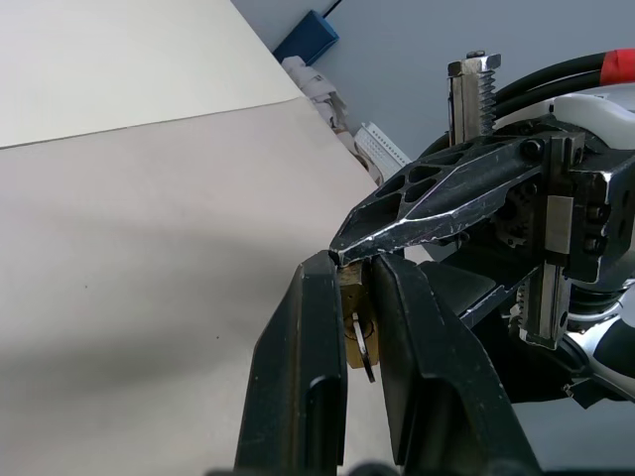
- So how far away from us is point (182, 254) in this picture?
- 25.4 centimeters
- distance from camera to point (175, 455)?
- 17.9 centimeters
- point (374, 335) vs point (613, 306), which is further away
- point (613, 306)
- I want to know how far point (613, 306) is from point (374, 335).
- 23.1 centimeters
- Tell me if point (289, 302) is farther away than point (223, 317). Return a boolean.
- false
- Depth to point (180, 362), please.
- 20.8 centimeters
